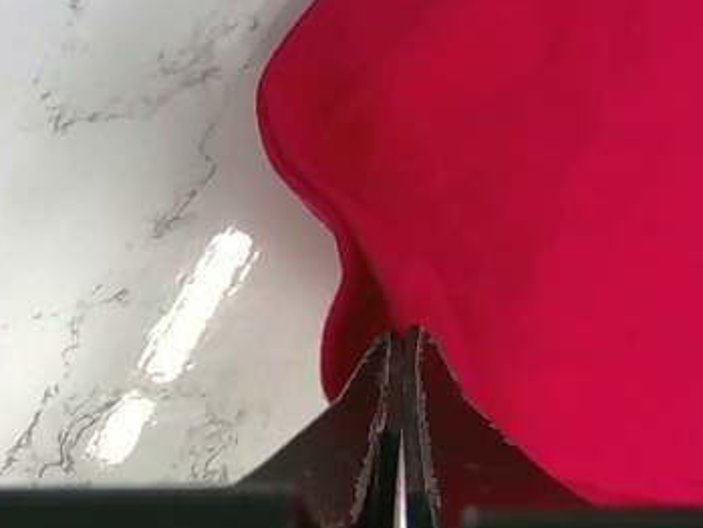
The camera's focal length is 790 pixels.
(1) depth of the spot at (343,95)
Solution: 0.183 meters
(2) Between the spot at (699,61) and the spot at (158,464), what's the distance?
Solution: 0.178 meters
(3) Camera-to-spot at (230,105) range?
Solution: 0.179 meters
